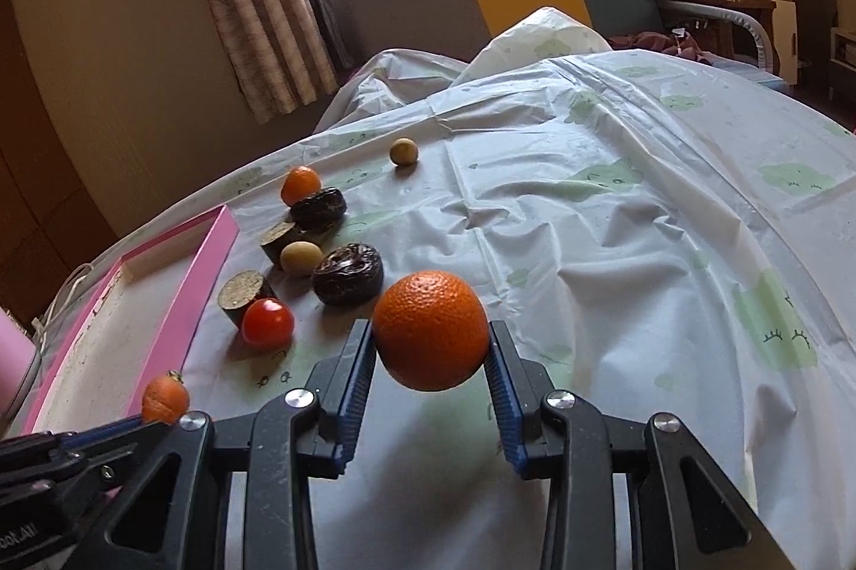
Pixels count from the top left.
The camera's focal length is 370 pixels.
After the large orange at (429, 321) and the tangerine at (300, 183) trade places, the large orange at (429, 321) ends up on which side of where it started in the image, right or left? left
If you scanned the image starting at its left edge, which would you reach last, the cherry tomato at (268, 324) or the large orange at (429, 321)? the large orange
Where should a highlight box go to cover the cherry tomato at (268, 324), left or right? left
